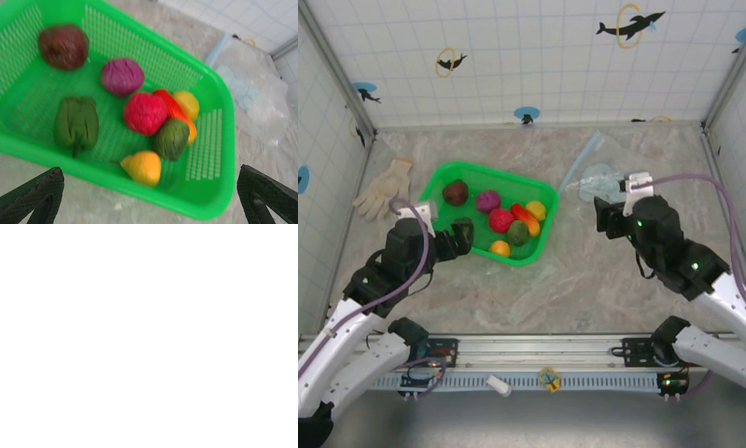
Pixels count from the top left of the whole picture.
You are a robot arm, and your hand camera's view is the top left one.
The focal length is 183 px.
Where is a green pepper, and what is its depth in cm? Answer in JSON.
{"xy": [75, 123], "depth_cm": 23.1}
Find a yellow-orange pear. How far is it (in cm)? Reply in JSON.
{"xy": [143, 167], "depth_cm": 26.0}
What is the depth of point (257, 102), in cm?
57.6
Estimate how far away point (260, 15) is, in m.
0.659
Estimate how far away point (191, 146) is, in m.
0.356
